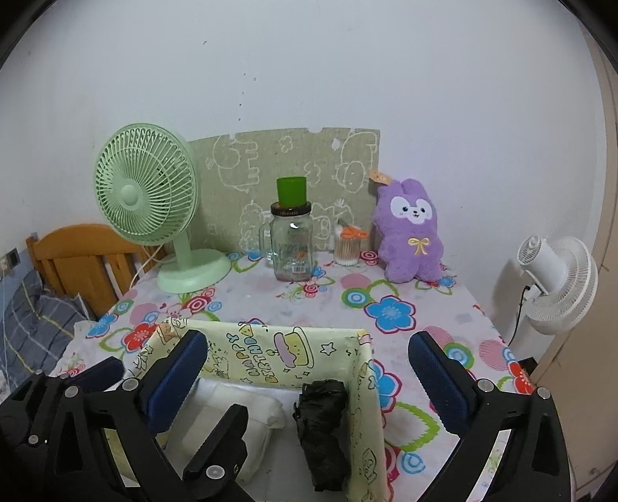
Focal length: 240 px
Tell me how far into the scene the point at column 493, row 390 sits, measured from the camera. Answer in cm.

5.5 centimetres, roughly.

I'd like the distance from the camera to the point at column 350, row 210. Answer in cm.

It's about 54.2 centimetres away.

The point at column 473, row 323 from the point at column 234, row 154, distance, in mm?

About 571 millimetres.

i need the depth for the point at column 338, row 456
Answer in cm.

Estimated at 13.1 centimetres.

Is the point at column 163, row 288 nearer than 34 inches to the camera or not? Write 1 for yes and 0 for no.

1

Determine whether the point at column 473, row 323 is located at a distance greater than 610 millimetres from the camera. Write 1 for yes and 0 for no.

0

